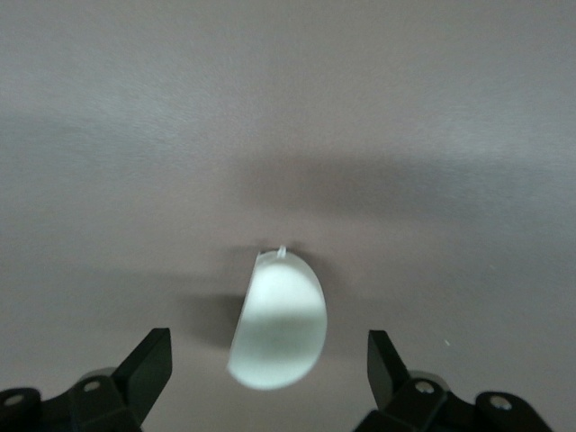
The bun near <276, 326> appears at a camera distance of 16.6 cm.
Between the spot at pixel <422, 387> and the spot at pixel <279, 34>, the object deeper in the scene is the spot at pixel <279, 34>.
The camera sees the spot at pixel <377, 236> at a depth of 18.9 cm.
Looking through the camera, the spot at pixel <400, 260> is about 19.2 cm away.
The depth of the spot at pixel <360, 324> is 19.9 cm.
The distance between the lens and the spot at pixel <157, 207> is 18.3 cm.
